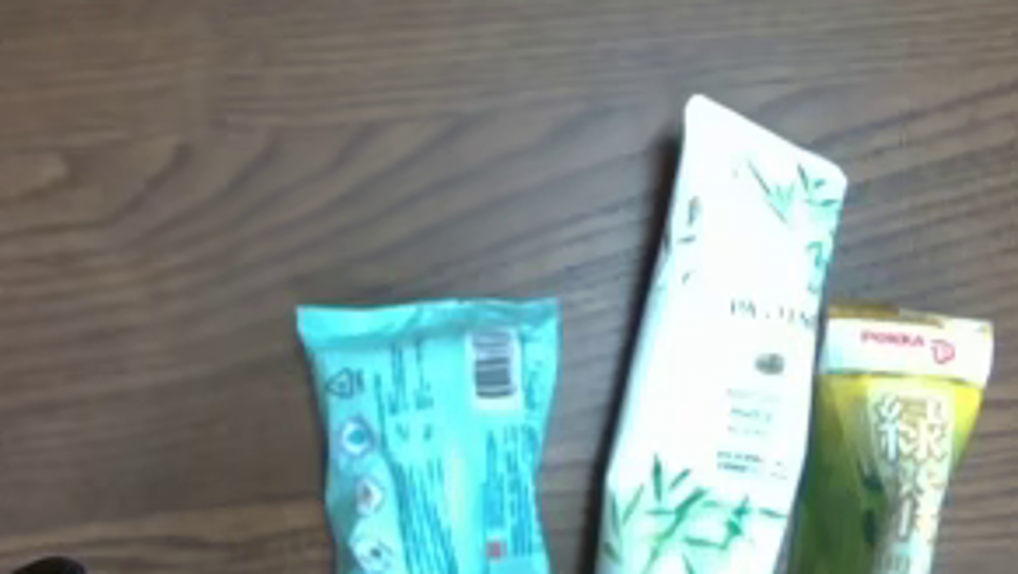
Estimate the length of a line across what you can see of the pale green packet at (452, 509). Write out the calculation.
Real span ≈ 6.7 cm
Edges: (329, 518), (535, 504)
Apparent span = √((535 − 329)² + (518 − 504)²) = 206 px
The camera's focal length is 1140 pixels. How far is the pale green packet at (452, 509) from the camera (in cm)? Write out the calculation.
Distance = focal length × real span / apparent span = 1140 × 6.7 / 206 = 37.1 cm
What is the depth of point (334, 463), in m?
0.36
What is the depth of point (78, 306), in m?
0.37
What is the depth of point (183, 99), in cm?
39.2
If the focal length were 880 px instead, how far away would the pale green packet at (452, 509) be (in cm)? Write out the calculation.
Distance = focal length × real span / apparent span = 880 × 6.7 / 206 = 28.6 cm
